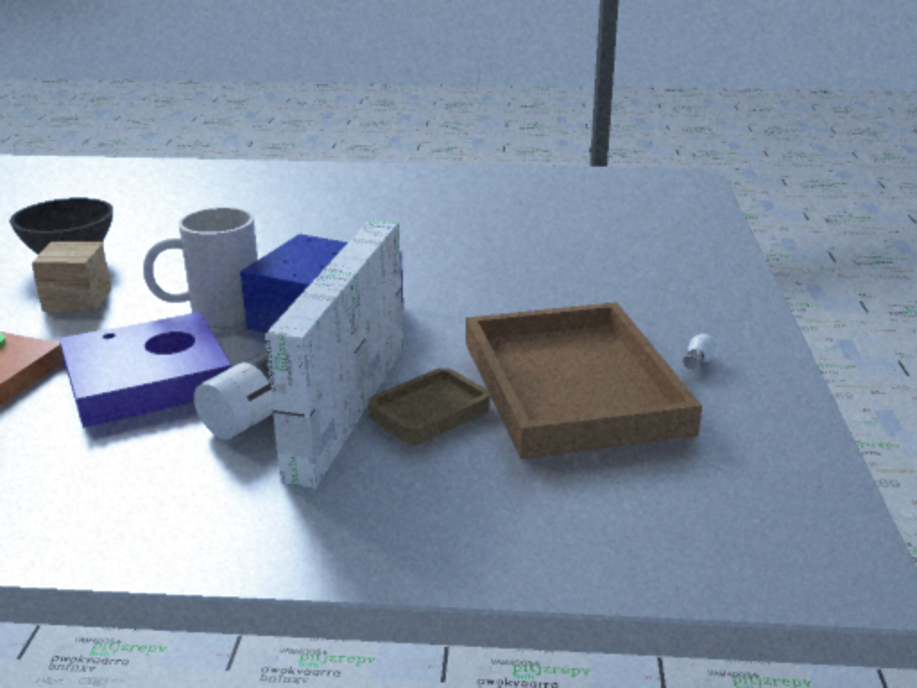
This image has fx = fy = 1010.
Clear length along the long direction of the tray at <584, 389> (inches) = 6.4 inches
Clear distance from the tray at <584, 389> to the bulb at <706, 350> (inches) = 1.0 inches
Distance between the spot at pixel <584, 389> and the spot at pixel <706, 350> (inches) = 4.6 inches
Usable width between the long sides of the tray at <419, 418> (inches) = 1.9 inches
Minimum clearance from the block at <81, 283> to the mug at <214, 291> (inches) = 2.5 inches
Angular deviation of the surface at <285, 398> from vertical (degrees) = 0 degrees
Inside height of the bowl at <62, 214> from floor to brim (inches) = 1.9 inches
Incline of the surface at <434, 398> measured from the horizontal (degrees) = 0 degrees
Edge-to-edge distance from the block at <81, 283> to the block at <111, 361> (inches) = 3.7 inches
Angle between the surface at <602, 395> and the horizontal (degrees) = 0 degrees
